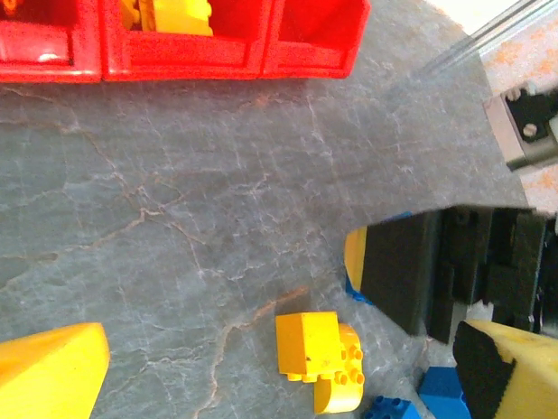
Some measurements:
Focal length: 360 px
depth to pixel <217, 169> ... 26.9 centimeters.
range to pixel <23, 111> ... 20.2 centimeters.
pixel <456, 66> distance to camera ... 63.3 centimeters.
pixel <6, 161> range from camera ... 19.0 centimeters.
